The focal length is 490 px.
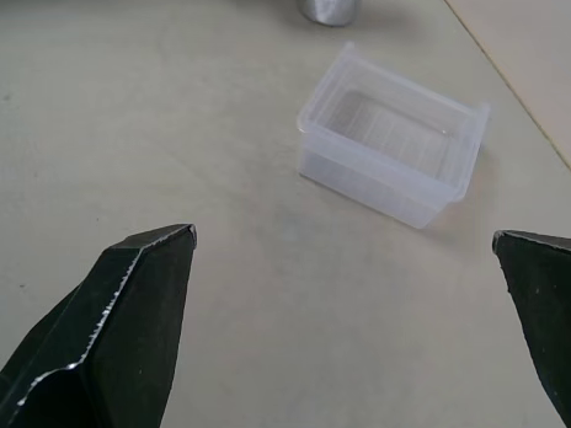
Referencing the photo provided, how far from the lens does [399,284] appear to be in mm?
260

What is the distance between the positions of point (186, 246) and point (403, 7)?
1.260 feet

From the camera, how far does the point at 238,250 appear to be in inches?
10.05

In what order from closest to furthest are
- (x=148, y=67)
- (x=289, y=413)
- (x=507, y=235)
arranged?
(x=507, y=235), (x=289, y=413), (x=148, y=67)

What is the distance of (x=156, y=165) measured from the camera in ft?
0.904

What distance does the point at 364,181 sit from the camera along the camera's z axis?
27.8 centimetres

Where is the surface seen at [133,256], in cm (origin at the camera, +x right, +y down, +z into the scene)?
(-2.4, 0.7, 7.7)

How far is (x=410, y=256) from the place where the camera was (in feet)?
0.890

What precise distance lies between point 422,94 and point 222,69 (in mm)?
138

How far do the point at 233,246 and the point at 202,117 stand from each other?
93 mm

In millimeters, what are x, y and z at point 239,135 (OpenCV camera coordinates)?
(-28, -48, 299)

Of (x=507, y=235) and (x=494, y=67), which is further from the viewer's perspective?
(x=494, y=67)

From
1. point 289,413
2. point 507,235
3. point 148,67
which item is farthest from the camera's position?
point 148,67

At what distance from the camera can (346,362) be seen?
0.758ft

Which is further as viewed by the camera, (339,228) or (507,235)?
(339,228)

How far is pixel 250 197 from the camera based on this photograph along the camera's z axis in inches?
10.83

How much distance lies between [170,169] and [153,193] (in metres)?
0.019

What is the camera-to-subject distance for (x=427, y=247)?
10.88 inches

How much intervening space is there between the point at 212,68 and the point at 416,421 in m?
0.246

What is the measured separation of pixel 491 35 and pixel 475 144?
16.4 cm

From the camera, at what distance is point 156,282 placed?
8.1 cm

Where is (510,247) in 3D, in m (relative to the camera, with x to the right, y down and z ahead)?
(0.046, 0.007, 0.097)
